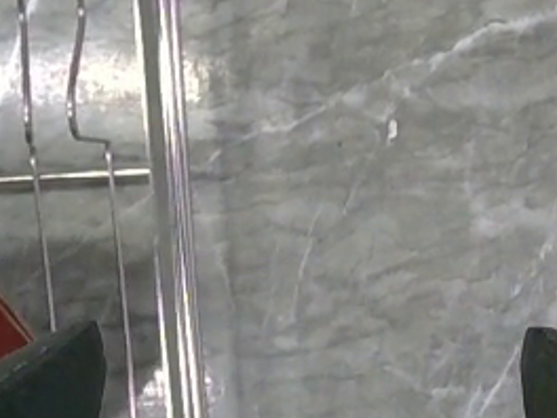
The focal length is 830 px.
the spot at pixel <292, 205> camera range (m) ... 0.335
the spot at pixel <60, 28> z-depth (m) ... 0.345
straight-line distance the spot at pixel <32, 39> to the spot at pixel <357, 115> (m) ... 0.136
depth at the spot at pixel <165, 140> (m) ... 0.342
